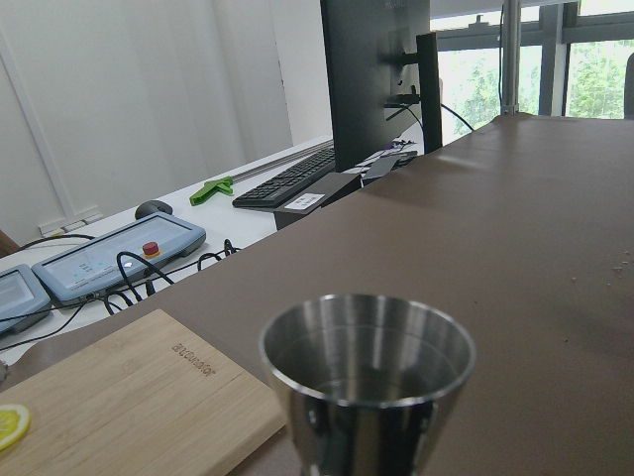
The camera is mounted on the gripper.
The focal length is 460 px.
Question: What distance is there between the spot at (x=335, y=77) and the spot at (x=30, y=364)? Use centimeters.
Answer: Somewhere around 60.2 centimeters.

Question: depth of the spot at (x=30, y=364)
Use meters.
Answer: The depth is 0.493 meters.

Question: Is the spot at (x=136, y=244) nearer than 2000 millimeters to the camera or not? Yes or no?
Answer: yes

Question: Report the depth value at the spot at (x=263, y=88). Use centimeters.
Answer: It's 229.8 centimeters away.

